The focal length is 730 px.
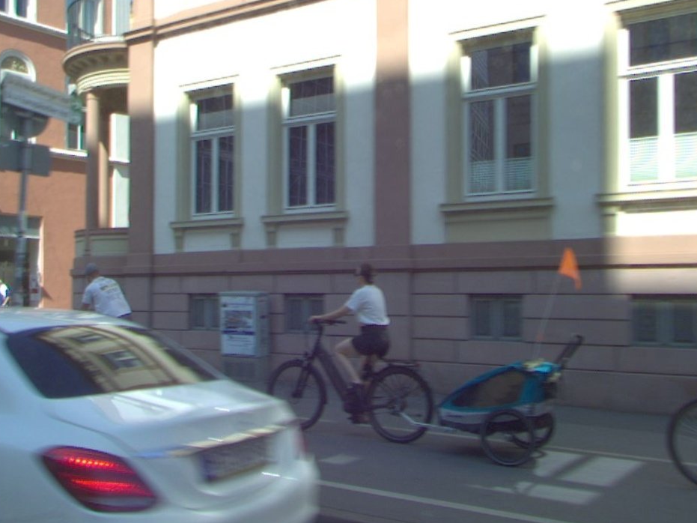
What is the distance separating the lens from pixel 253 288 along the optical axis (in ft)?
38.6

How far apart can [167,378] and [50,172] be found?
4561 mm

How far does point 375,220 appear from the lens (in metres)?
10.9

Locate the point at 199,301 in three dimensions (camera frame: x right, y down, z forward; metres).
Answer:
(-2.55, 0.66, 12.40)

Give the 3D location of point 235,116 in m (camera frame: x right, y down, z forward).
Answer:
(-1.88, -2.30, 12.12)

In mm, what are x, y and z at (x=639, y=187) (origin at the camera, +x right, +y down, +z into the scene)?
(3558, -869, 9300)

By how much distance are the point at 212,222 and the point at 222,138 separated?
4.74ft

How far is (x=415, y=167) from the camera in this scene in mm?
10557

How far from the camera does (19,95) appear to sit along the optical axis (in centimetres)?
743

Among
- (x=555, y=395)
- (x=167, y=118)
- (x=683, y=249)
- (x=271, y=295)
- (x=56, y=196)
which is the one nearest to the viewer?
(x=555, y=395)

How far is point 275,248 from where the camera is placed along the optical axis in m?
11.7

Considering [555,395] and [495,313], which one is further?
[495,313]

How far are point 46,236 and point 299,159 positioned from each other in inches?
606

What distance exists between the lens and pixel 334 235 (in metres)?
11.2

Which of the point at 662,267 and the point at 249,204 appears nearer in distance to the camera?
the point at 662,267

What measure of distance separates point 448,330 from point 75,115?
5.48 m

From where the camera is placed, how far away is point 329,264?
11.1m

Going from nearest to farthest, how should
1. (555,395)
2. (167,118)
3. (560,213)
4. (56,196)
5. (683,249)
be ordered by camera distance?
(555,395), (683,249), (560,213), (167,118), (56,196)

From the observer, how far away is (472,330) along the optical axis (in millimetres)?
10105

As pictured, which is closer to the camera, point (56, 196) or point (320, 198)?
point (320, 198)

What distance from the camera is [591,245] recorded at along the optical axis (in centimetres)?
937

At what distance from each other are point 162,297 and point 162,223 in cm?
127

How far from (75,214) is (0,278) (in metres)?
3.26
